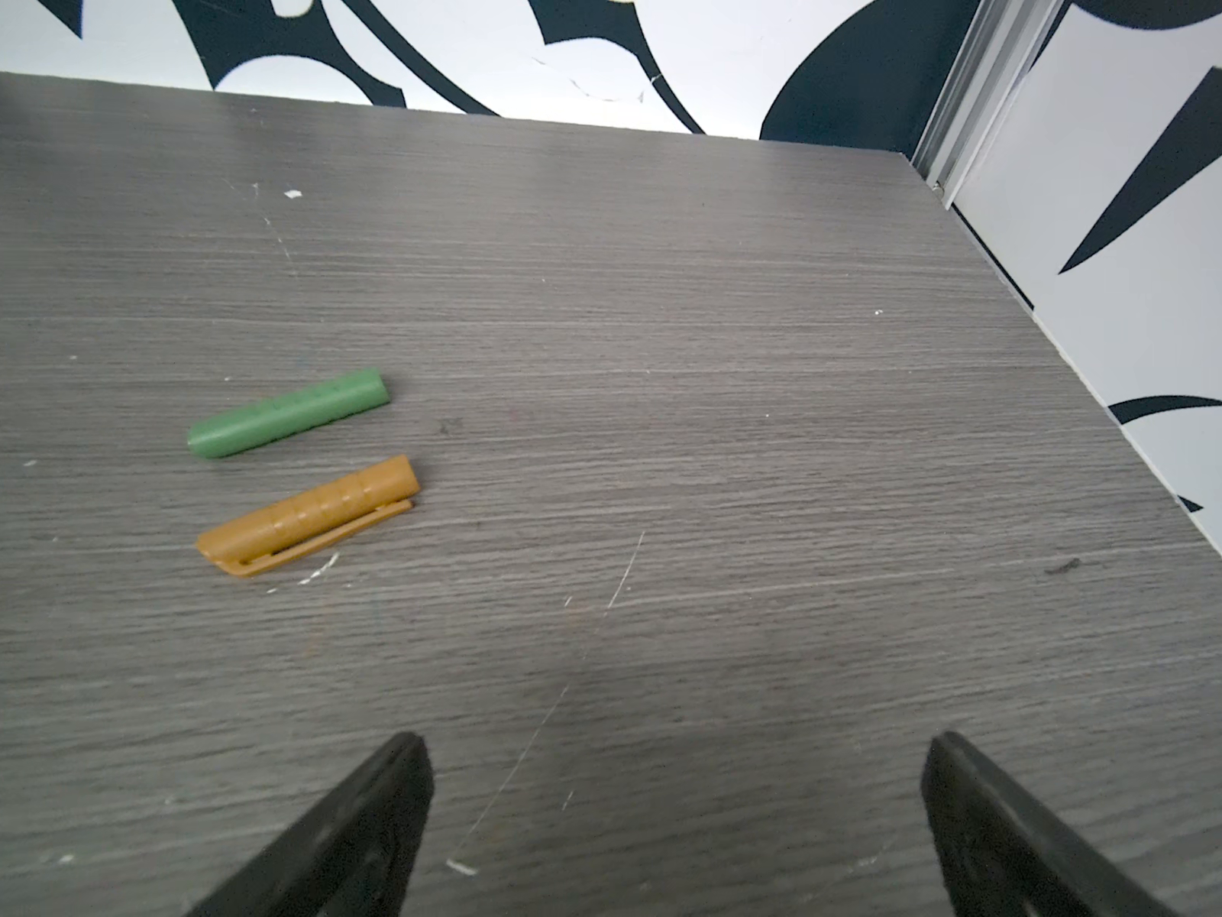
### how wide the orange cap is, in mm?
16 mm.

